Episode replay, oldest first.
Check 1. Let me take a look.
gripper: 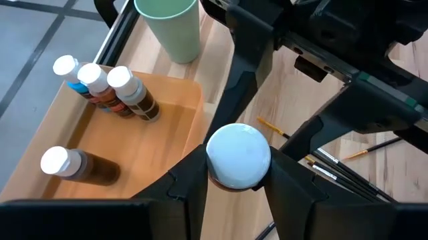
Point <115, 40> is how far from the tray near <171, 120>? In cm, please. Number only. 17.5
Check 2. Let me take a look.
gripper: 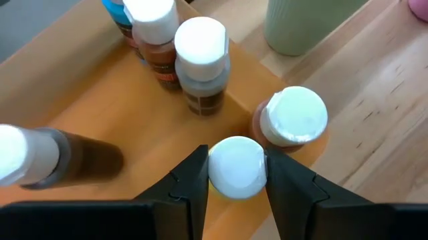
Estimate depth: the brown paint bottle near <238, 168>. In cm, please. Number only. 9.1
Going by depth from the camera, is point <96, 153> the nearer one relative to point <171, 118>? Yes
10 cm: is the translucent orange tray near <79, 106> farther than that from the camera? Yes
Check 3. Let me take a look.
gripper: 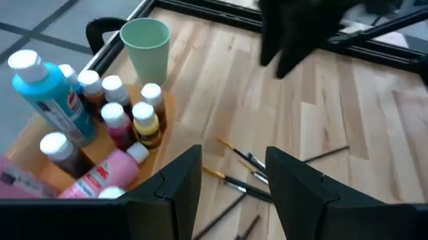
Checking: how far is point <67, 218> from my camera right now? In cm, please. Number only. 3.5
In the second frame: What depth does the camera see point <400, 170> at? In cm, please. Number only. 18.9
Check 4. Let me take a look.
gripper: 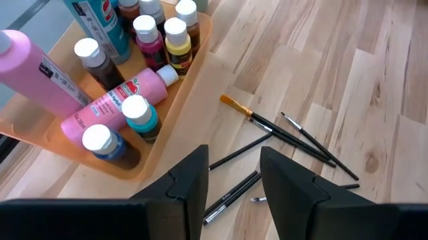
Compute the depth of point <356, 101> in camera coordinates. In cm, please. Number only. 35.2
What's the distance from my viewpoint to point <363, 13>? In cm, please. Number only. 42.5
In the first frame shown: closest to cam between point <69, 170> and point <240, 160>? point <240, 160>
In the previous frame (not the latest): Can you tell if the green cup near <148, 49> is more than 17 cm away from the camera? Yes
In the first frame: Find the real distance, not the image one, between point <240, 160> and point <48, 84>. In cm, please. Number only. 176.4
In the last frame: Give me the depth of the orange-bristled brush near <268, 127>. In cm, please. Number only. 32.4
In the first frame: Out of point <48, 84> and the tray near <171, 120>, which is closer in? tray near <171, 120>
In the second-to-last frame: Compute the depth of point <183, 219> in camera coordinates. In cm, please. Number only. 7.0
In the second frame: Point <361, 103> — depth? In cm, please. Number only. 20.1
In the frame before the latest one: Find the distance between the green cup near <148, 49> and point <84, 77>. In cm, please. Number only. 10.2
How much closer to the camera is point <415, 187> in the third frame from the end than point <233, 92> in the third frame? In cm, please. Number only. 26.6
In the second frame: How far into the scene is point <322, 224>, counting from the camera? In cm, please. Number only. 5.4
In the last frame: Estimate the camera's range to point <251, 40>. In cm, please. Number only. 38.8
